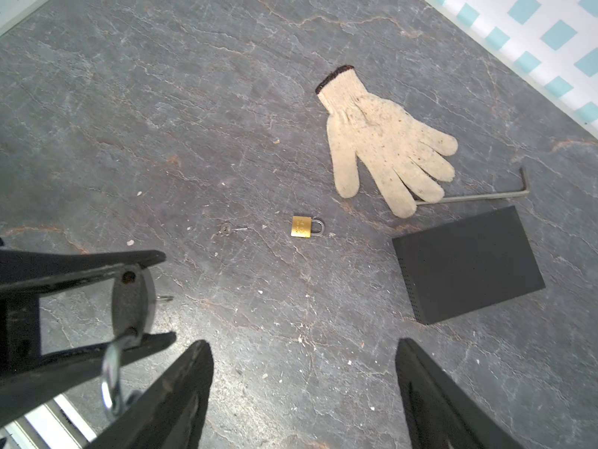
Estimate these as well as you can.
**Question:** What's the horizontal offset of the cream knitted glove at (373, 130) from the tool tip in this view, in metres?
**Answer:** 0.101 to the right

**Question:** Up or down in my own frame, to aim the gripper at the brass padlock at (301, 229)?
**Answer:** down

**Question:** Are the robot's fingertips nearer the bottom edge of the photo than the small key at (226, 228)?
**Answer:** yes

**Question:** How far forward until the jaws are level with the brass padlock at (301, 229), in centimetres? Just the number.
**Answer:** 21.4

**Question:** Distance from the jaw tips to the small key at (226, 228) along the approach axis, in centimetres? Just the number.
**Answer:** 22.1

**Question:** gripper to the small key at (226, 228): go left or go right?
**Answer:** left

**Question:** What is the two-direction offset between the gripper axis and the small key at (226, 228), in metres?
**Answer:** 0.096 to the left, 0.072 down

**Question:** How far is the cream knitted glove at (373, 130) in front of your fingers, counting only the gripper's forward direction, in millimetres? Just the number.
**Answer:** 299

